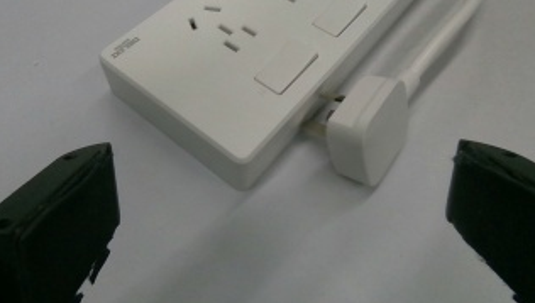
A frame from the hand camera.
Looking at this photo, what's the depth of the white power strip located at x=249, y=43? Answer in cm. ~16.5 centimeters
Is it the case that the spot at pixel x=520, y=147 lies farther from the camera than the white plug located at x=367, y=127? yes
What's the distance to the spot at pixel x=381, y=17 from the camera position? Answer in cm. ~18.2 centimeters
